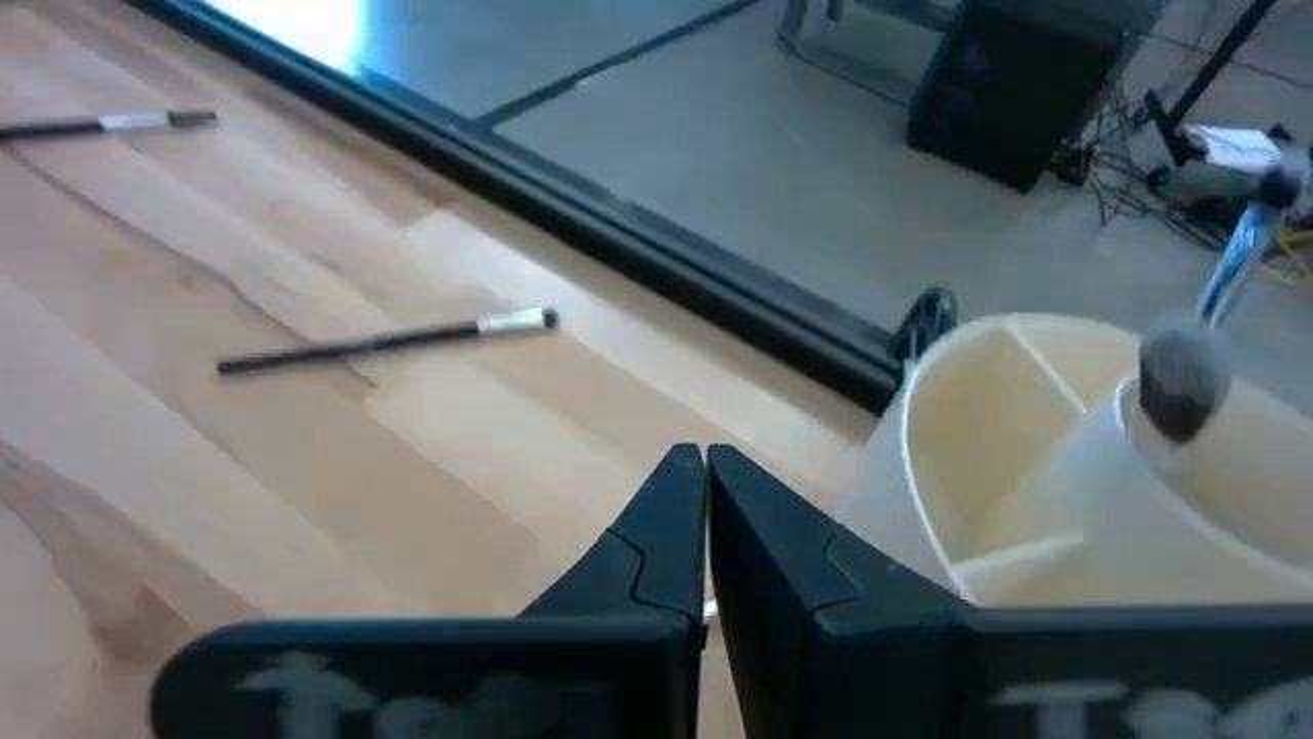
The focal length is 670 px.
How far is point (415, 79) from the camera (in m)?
2.160
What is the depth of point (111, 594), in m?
0.205
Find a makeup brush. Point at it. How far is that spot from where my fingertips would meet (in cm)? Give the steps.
Where the fingertips would meet: pixel (717, 477), depth ≈ 10.9 cm
Makeup brush: pixel (1182, 362), depth ≈ 13.2 cm
Forward = object depth - fingertip depth = 13.2 - 10.9 = 2.3 cm
Right of the fingertips ≈ 9.6 cm
Down from the fingertips ≈ -1.9 cm
Straight-line distance = √(forward² + right² + down²) = √(2.3² + 9.6² + (-1.9)²) = 10.1 cm
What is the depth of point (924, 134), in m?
2.346
